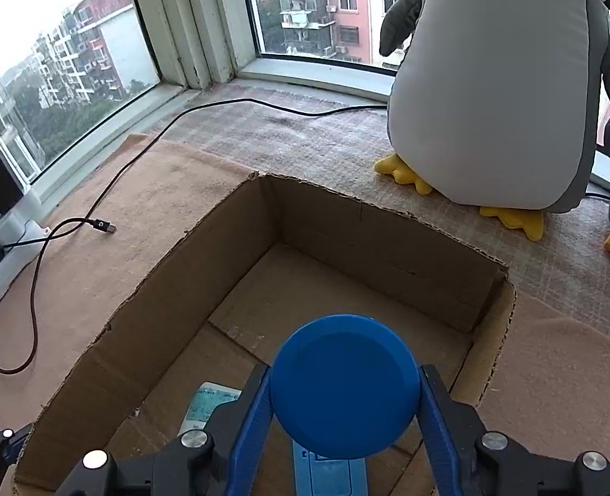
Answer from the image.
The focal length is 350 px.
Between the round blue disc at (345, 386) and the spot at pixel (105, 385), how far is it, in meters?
0.150 m.
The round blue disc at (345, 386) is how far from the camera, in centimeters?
10.0 cm.
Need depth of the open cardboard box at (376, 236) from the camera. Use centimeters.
19.3 cm.
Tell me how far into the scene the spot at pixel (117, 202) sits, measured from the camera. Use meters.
0.341 m.
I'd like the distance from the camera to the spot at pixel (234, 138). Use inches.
14.8 in.
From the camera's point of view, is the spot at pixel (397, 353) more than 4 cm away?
Yep.
